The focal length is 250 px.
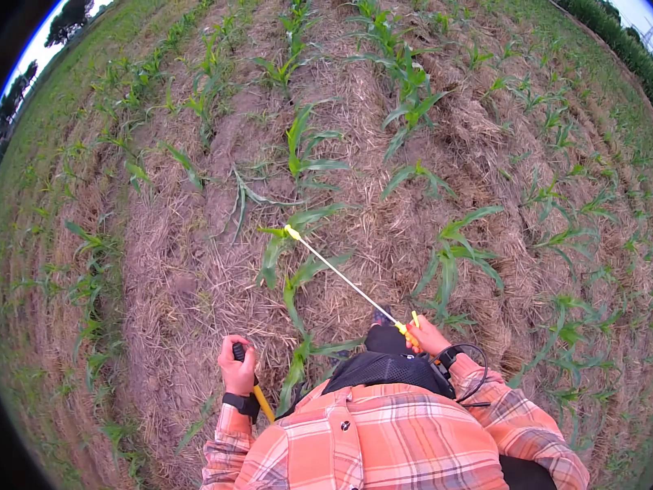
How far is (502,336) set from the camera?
995 millimetres

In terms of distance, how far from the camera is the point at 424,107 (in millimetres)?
1043

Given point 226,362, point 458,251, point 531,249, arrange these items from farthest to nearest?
1. point 531,249
2. point 458,251
3. point 226,362

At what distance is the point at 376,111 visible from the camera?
145.9 cm

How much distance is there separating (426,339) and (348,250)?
33.13 inches

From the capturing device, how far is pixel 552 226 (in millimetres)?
1251

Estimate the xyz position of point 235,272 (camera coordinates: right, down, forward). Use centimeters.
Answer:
(-46.5, 13.6, 121.3)

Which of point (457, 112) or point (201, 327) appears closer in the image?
point (201, 327)

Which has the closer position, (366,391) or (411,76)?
(366,391)

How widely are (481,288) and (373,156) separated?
3.223 ft

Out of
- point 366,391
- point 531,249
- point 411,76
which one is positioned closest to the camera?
point 366,391

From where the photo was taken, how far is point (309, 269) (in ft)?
3.318

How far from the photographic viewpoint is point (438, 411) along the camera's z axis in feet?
0.706

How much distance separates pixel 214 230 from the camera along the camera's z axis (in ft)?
4.197

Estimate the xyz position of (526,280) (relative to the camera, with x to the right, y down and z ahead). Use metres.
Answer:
(1.179, 0.210, 1.135)

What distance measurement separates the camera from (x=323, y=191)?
128.5 cm

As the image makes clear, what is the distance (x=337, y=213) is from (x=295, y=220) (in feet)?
1.350

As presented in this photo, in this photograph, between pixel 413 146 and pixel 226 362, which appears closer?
pixel 226 362

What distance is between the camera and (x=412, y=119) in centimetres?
109.8

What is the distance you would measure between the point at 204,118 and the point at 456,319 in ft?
6.316

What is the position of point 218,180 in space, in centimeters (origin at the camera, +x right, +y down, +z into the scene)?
(-63.3, -36.8, 132.6)

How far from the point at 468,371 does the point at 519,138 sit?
194.7 cm

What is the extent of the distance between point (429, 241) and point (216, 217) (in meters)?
1.177
